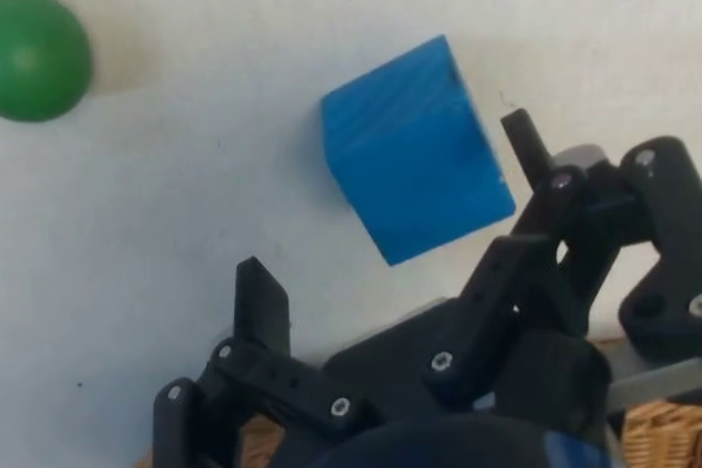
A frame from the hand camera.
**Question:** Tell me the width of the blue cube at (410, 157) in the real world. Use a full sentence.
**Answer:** In reality, the blue cube at (410, 157) is 4.8 centimetres wide.

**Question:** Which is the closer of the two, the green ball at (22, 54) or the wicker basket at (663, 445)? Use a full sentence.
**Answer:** Of the two, the green ball at (22, 54) and the wicker basket at (663, 445), the one nearest the camera is the green ball.

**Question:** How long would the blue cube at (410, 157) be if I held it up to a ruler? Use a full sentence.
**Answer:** The true length of the blue cube at (410, 157), not its pixel size, is 6.7 centimetres.

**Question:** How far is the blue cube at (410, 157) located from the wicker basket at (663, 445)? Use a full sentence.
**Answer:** The segment joining the blue cube at (410, 157) and the wicker basket at (663, 445) has a length of 23.8 centimetres.

